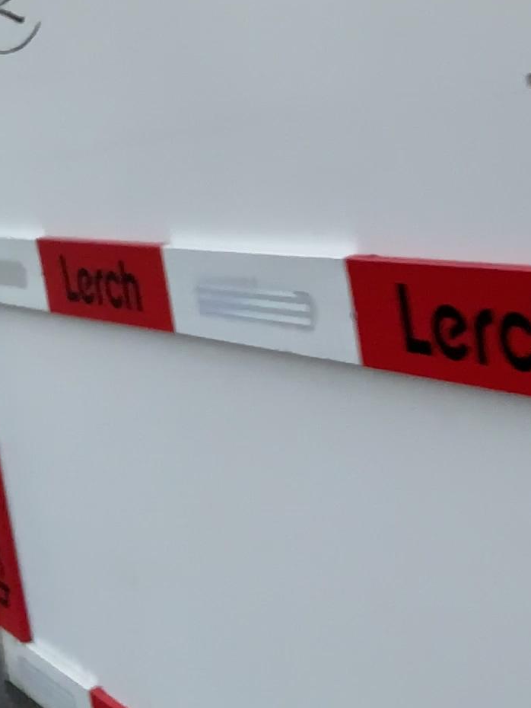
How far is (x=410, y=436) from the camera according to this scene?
159cm

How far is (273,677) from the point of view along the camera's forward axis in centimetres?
207

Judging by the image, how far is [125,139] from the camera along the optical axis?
2.03 meters

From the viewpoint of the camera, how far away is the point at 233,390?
1.94 m

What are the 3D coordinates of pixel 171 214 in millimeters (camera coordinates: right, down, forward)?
(-151, -224, 1966)

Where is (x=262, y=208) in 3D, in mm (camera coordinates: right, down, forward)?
(-5, -208, 1740)

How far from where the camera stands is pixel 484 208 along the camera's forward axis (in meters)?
1.35

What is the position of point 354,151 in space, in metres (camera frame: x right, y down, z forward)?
(0.11, -0.26, 1.52)

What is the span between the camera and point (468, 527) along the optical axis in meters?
1.53

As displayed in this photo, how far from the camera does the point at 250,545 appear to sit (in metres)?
2.02

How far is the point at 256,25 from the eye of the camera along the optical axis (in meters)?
1.63

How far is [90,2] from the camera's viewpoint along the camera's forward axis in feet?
6.63
